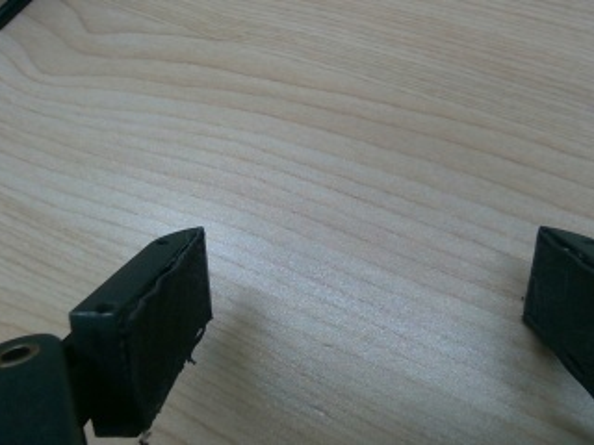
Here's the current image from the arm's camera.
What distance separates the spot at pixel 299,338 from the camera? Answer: 10.4 cm
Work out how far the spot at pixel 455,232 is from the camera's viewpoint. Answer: 10.8 cm
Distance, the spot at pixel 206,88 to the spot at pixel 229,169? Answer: 3.7 cm
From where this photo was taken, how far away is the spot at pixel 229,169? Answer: 13.1 cm
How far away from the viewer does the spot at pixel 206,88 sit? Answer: 14.8 cm
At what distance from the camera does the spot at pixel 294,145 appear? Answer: 13.0 cm
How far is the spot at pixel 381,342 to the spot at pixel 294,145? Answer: 6.6 cm
